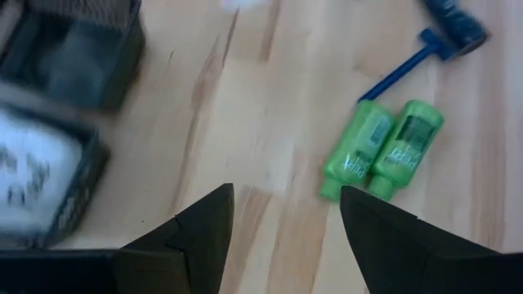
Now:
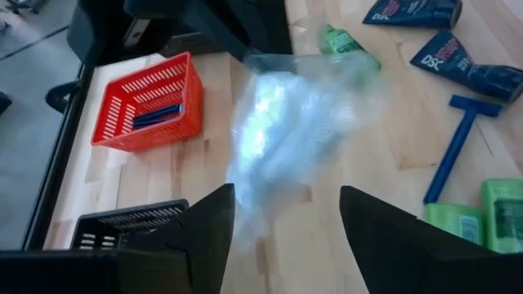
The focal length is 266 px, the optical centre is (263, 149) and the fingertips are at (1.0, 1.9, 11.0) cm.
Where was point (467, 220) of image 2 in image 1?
[385, 120]
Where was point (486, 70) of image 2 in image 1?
[461, 17]
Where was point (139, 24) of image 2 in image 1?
out of view
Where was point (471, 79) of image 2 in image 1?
[446, 19]
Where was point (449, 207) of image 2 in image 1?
[376, 107]
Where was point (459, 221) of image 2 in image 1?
[378, 118]
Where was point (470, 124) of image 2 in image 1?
[423, 57]
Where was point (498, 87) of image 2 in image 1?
[461, 34]
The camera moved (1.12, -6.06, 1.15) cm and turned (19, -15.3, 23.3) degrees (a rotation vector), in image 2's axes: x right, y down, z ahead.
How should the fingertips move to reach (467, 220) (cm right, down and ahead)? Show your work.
In image 1: (385, 120)
Lens distortion: small
Without the rotation = (385, 120) rotated by (-19, 15.3, -23.3) degrees = (474, 140)
Shift in y = 140 - 220 = -80 px
Pixels from centre = 140 - 149 = -9 px
Depth = (focal length * move down - pixels from centre * move ahead) / shift = (266 * (-6.06) - (-9) * 1.15) / (-80) = (-1611.96 - (-10.35)) / (-80) = -1601.61 / (-80) = 20.0 cm
Right of the camera ≈ 15.6 cm
Down from the camera ≈ 5.4 cm
From the fingertips = (right, down, depth) - fingertips = (15.6, 5.4, 20.0) - (1.0, 1.9, 11.0) = (14.6, 3.5, 9.0) cm
Is that point where the fingertips would close? no
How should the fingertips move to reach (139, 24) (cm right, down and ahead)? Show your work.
In image 1: out of view, so can't triangulate
Estimated depth ≈ 16.2 cm
Right of the camera ≈ -7.7 cm
Down from the camera ≈ -7.8 cm
From the fingertips = (right, down, depth) - fingertips = (-7.7, -7.8, 16.2) - (1.0, 1.9, 11.0) = (-8.7, -9.7, 5.2) cm
Is that point where the fingertips would close? no
